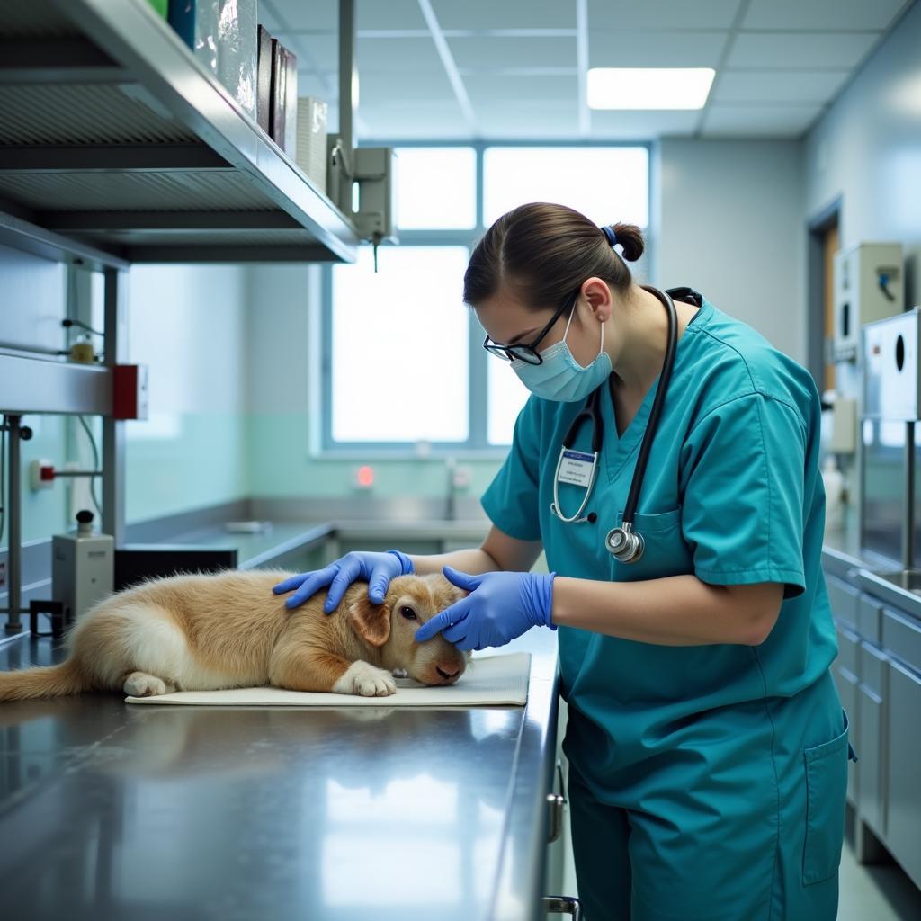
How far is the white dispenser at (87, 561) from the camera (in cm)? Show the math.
Opposite edges: (77, 512), (77, 618)
Real size ~ 22.1 cm
Size in the image = 618 - 512 = 106 px
Focal length ~ 990 px
Depth = focal length * real size / size in the image = 990 * 22.1 / 106 = 206.4 cm
